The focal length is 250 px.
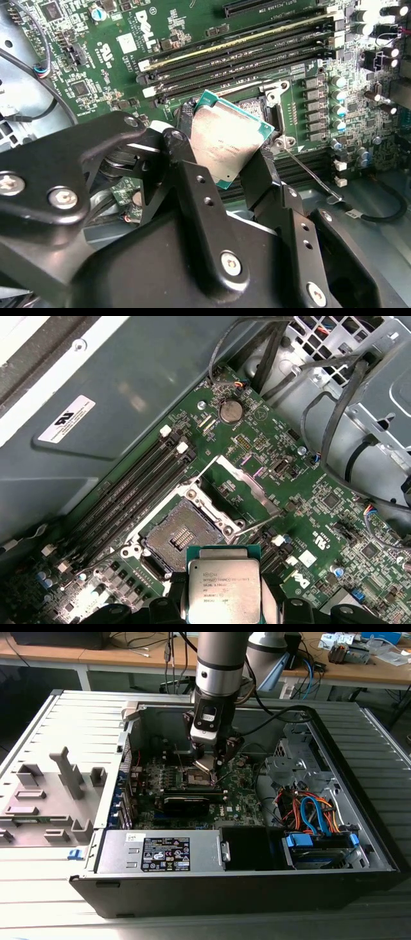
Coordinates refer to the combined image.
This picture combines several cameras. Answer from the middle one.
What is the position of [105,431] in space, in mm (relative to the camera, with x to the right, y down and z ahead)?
(-67, -28, 170)

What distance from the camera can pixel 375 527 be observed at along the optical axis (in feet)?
0.759

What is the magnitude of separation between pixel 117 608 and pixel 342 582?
212 millimetres

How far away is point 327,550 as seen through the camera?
232mm

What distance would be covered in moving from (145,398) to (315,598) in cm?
22.7

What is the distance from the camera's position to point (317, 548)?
23.2 centimetres

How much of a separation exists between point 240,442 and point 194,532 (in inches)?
3.65

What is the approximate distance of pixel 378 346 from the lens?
0.571 feet

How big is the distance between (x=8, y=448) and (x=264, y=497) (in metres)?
0.187

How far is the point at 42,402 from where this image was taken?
87mm

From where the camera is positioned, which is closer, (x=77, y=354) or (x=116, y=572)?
(x=77, y=354)

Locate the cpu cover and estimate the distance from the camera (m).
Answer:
[257, 490], 0.231 m

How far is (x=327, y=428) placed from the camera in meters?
0.180

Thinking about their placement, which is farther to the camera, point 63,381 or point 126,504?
point 126,504

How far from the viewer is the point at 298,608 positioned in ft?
0.330

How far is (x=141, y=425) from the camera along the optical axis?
0.216 meters

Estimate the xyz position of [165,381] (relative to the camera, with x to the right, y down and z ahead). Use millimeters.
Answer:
(-29, -66, 182)

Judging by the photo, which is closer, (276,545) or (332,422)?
(332,422)
